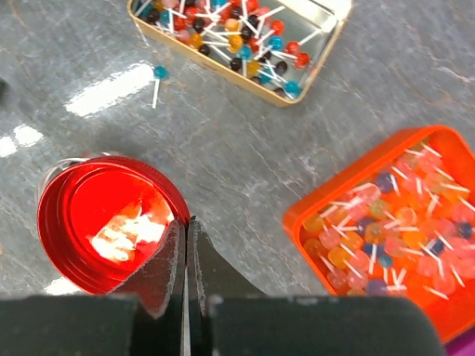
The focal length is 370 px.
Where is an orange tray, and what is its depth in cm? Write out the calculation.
Position in the image: (399, 226)
Opposite edges: (357, 161), (473, 326)
Size in pixels = sqrt((473 - 357)^2 + (326 - 161)^2) = 202 px
Actual size ≈ 19.6 cm
Depth = focal length * actual size / size in pixels = 370 * 19.6 / 202 = 35.9 cm
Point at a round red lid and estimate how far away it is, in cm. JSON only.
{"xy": [106, 226], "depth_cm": 15.5}
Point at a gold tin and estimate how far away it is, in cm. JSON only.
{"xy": [241, 22], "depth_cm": 38.3}
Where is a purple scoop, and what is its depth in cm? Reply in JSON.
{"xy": [473, 350], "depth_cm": 37.0}
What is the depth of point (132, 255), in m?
0.158
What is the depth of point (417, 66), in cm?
38.9
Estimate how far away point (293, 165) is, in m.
0.403
